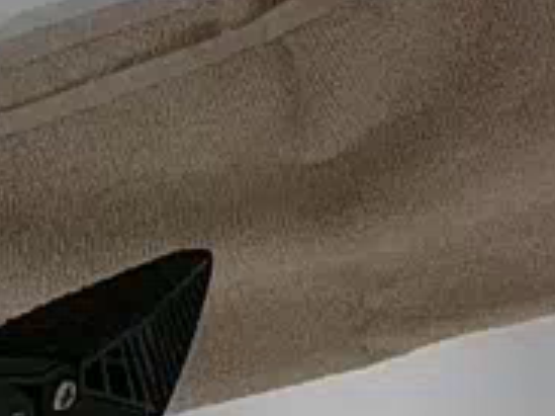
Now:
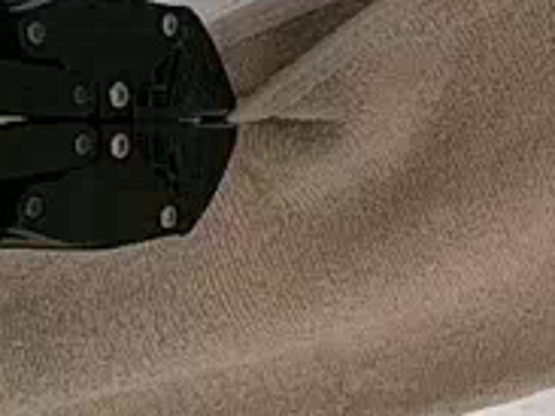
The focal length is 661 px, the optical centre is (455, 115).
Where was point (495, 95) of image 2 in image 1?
[517, 51]
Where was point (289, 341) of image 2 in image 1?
[313, 267]
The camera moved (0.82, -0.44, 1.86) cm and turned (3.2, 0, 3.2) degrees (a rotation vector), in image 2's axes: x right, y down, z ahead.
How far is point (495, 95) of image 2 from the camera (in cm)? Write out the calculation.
In image 1: (517, 51)
Lens distortion: small
Corrected for the turn = (517, 51) rotated by (-3.2, 0, -3.2) degrees = (514, 85)
Parallax in x = 514 − 495 = 19 px
Pixels from centre = 514 − 455 = 59 px
Depth = (focal length × move right − pixels from centre × move ahead) ÷ parallax = (661 × 0.82 − 59 × 1.86) ÷ 19 = (542.02 − 109.74) ÷ 19 = 432.28 ÷ 19 = 22.8 cm
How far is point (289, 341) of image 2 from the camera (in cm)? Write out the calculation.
In image 1: (313, 267)
Lens distortion: small
Corrected for the turn = (313, 267) rotated by (-3.2, 0, -3.2) degrees = (321, 314)
Parallax in x = 321 − 289 = 32 px
Pixels from centre = 321 − 455 = -134 px
Depth = (focal length × move right − pixels from centre × move ahead) ÷ parallax = (661 × 0.82 − (-134) × 1.86) ÷ 32 = (542.02 − (-249.24)) ÷ 32 = 791.26 ÷ 32 = 24.7 cm
